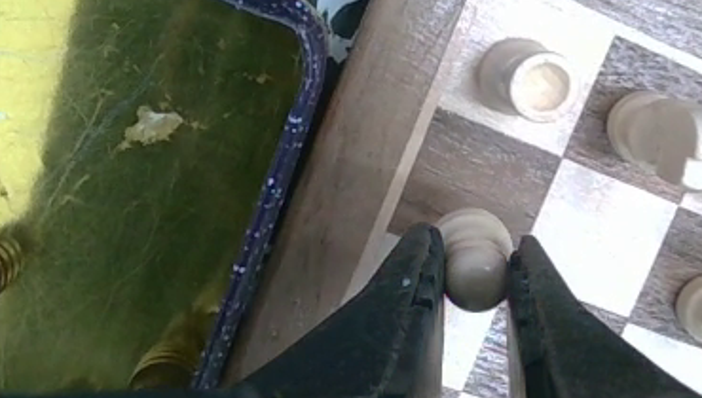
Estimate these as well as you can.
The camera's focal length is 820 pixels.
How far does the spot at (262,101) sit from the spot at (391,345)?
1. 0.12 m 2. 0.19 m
1

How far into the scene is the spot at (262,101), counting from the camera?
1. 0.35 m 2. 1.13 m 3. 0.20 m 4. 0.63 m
3

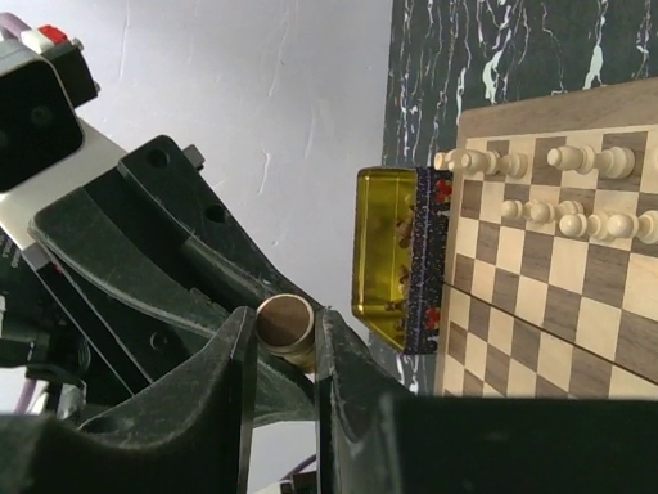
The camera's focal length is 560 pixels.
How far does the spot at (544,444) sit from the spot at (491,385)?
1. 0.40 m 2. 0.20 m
1

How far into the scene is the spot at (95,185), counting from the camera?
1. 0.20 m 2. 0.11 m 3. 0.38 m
1

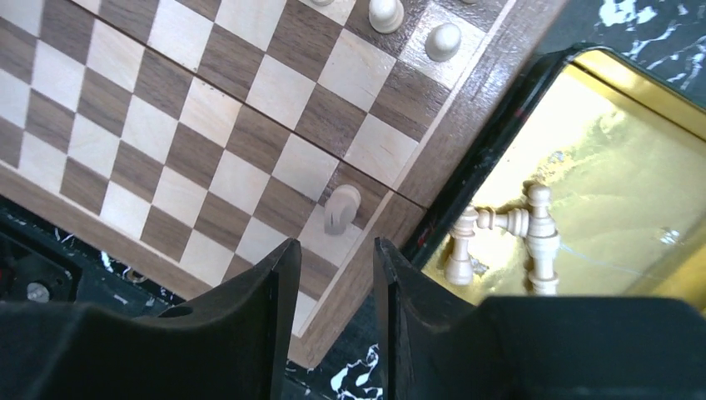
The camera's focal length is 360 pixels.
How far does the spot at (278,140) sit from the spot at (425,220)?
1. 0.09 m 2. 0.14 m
1

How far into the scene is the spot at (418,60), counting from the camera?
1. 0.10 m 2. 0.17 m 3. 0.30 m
2

